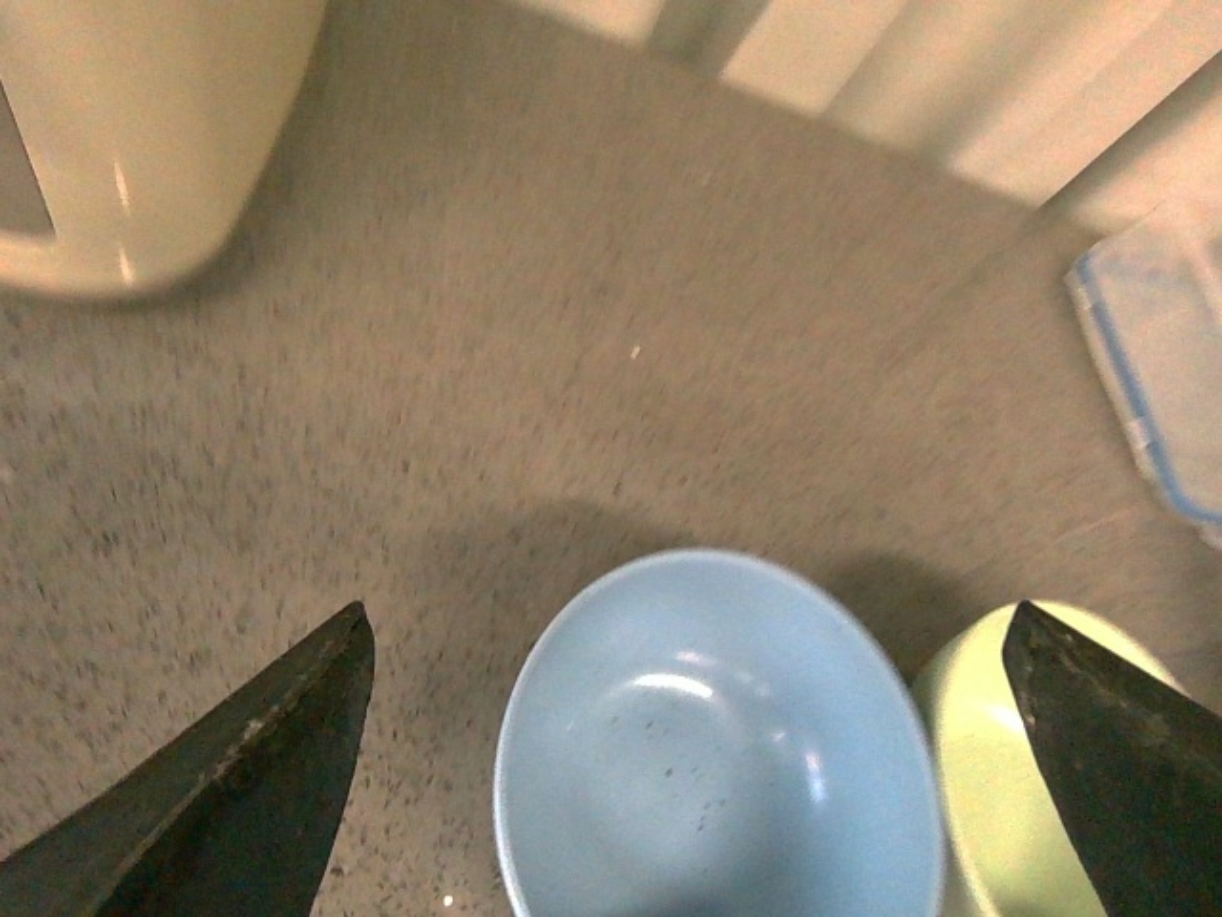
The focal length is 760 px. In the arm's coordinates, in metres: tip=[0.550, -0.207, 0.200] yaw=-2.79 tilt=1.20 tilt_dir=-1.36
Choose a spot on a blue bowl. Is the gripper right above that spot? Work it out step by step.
Blue bowl: at (715, 755)
Going straight down, the gripper lands at: (498, 793)
Gap right in the picture ≈ 0.077 m
Gap up in the picture ≈ 0.028 m
Picture right, in the arm's axes = (cos(yaw), sin(yaw)) = (cos(-2.79), sin(-2.79)) = (-0.939, -0.344)
Picture up, in the arm's axes = (-sin(yaw), cos(yaw)) = (0.344, -0.939)
Move = gap right × picture right + gap up × picture up = 0.077 × (-0.939, -0.344) + 0.028 × (0.344, -0.939) = (-0.063, -0.053) m
Target = tip + move = (0.550, -0.207) + (-0.063, -0.053) = (0.487, -0.260) m
Length of the move = √((-0.063)² + (-0.053)²) = 0.082 m
Lined up (within 0.02 m)? 0.082 ≥ 0.02, so no
